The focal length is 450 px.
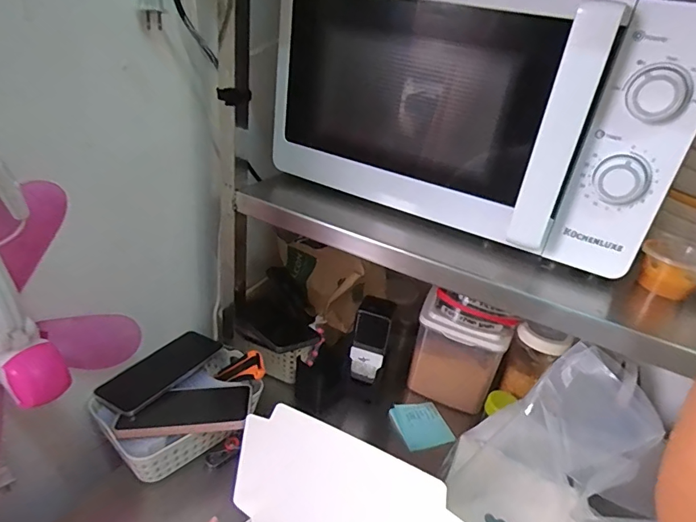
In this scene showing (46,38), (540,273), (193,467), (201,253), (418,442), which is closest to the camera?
(46,38)

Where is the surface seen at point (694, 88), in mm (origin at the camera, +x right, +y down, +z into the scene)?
(279, -139, 363)

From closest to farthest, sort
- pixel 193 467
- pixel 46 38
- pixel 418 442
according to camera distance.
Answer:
pixel 46 38 < pixel 193 467 < pixel 418 442

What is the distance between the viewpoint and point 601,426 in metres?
0.347

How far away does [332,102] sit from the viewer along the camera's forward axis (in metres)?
0.580

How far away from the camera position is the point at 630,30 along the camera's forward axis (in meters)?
0.370

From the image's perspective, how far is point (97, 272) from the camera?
2.257ft

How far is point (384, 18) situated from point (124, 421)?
571 mm

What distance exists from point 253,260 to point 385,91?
0.340 m

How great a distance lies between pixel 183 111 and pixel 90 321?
26.3 centimetres

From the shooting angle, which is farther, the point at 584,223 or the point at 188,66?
the point at 188,66

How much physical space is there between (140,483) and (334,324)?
32.6 cm

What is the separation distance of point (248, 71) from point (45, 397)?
14.76 inches

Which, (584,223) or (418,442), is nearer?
(584,223)

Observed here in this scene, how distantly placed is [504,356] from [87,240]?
0.619 metres

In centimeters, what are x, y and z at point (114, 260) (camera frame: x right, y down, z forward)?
(-35.6, -0.1, 68.6)

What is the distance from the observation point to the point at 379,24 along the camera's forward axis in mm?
540

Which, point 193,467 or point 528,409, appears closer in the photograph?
point 528,409

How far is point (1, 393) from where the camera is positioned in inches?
16.65

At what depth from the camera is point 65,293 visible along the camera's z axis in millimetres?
688

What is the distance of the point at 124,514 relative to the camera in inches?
21.08

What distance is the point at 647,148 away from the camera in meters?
0.395

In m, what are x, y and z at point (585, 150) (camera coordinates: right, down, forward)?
(0.221, -0.102, 0.420)
